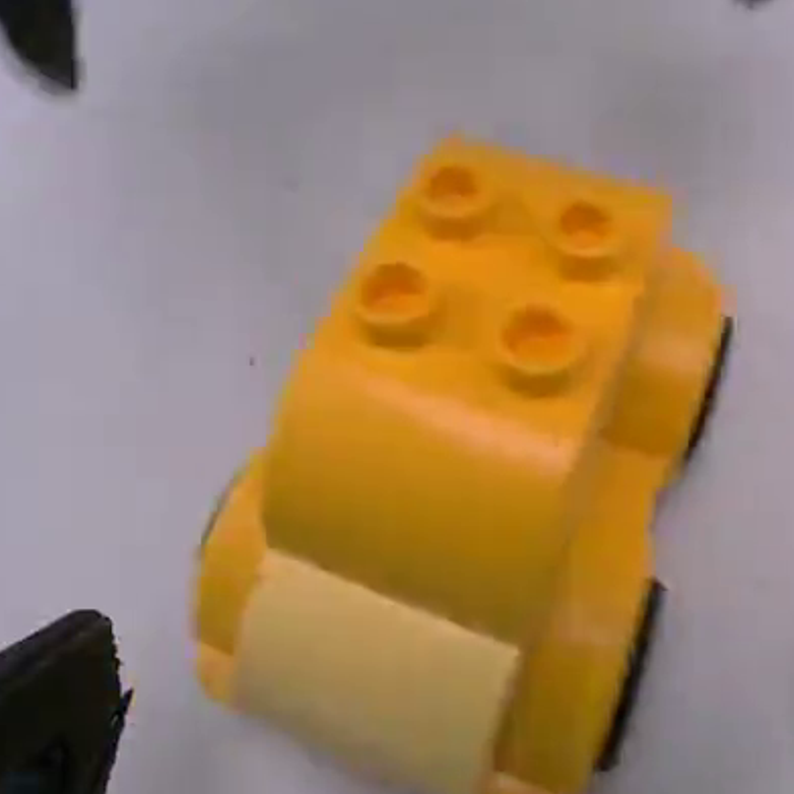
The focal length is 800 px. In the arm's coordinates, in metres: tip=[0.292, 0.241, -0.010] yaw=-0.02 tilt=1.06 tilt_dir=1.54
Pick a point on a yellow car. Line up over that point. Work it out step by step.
Yellow car: pixel (453, 472)
Spot straight below the gripper: (501, 650)
Offset right in the picture ≈ -0.005 m
Offset up in the picture ≈ 0.012 m
Picture right, in the arm's axes = (cos(yaw), sin(yaw)) = (cos(-0.02), sin(-0.02)) = (1.000, -0.020)
Picture up, in the arm's axes = (-sin(yaw), cos(yaw)) = (0.020, 1.000)
Move = offset right * picture right + offset up * picture up = -0.005 * (1.000, -0.020) + 0.012 * (0.020, 1.000) = (-0.005, 0.012) m
Goal = tip + move = (0.292, 0.241) + (-0.005, 0.012) = (0.287, 0.253) m
Length of the move = sqrt((-0.005)^2 + 0.012^2) = 0.013 m
Lined up to begin with (within 0.02 m)? 0.013 < 0.02, so yes
